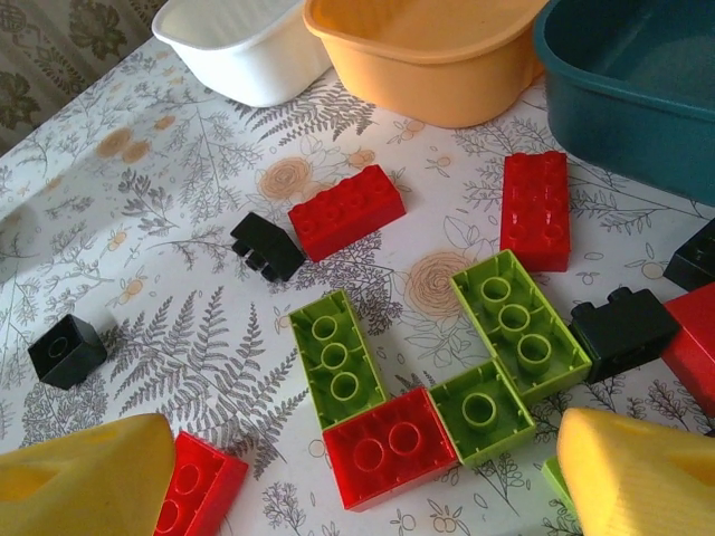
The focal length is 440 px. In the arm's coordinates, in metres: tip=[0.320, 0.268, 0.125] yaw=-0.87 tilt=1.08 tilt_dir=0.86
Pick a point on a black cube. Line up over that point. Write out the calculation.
Black cube: pixel (69, 350)
Where the gripper would land: (439, 501)
Offset right in the image ≈ -0.209 m
Offset up in the image ≈ 0.087 m
Image right, in the arm's axes = (cos(yaw), sin(yaw)) = (cos(-0.87), sin(-0.87)) = (0.645, -0.764)
Image up, in the arm's axes = (-sin(yaw), cos(yaw)) = (0.764, 0.645)
Move = offset right * image right + offset up * image up = -0.209 * (0.645, -0.764) + 0.087 * (0.764, 0.645) = (-0.068, 0.216) m
New position = tip + move = (0.320, 0.268) + (-0.068, 0.216) = (0.252, 0.484) m
Length of the move = sqrt((-0.068)^2 + 0.216^2) = 0.226 m
Lined up to begin with (within 0.02 m)? 0.226 >= 0.02, so no
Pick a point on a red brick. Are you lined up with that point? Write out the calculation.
Red brick: pixel (388, 447)
Where the gripper would land: (439, 501)
Offset right in the image ≈ -0.017 m
Offset up in the image ≈ 0.019 m
Image right, in the arm's axes = (cos(yaw), sin(yaw)) = (cos(-0.87), sin(-0.87)) = (0.645, -0.764)
Image up, in the arm's axes = (-sin(yaw), cos(yaw)) = (0.764, 0.645)
Move = offset right * image right + offset up * image up = -0.017 * (0.645, -0.764) + 0.019 * (0.764, 0.645) = (0.004, 0.025) m
New position = tip + move = (0.320, 0.268) + (0.004, 0.025) = (0.324, 0.293) m
Length of the move = sqrt(0.004^2 + 0.025^2) = 0.025 m
Lined up (within 0.02 m)? 0.025 >= 0.02, so no
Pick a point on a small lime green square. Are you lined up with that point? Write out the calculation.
Small lime green square: pixel (482, 410)
Where the gripper would land: (439, 501)
Offset right in the image ≈ 0.023 m
Offset up in the image ≈ 0.032 m
Image right, in the arm's axes = (cos(yaw), sin(yaw)) = (cos(-0.87), sin(-0.87)) = (0.645, -0.764)
Image up, in the arm's axes = (-sin(yaw), cos(yaw)) = (0.764, 0.645)
Move = offset right * image right + offset up * image up = 0.023 * (0.645, -0.764) + 0.032 * (0.764, 0.645) = (0.039, 0.003) m
New position = tip + move = (0.320, 0.268) + (0.039, 0.003) = (0.359, 0.271) m
Length of the move = sqrt(0.039^2 + 0.003^2) = 0.039 m
Lined up (within 0.02 m)? 0.039 >= 0.02, so no
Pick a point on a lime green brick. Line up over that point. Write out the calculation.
Lime green brick: pixel (336, 357)
Where the gripper would land: (439, 501)
Offset right in the image ≈ -0.041 m
Offset up in the image ≈ 0.063 m
Image right, in the arm's axes = (cos(yaw), sin(yaw)) = (cos(-0.87), sin(-0.87)) = (0.645, -0.764)
Image up, in the arm's axes = (-sin(yaw), cos(yaw)) = (0.764, 0.645)
Move = offset right * image right + offset up * image up = -0.041 * (0.645, -0.764) + 0.063 * (0.764, 0.645) = (0.022, 0.072) m
New position = tip + move = (0.320, 0.268) + (0.022, 0.072) = (0.342, 0.340) m
Length of the move = sqrt(0.022^2 + 0.072^2) = 0.075 m
Lined up to begin with (within 0.02 m)? 0.075 >= 0.02, so no
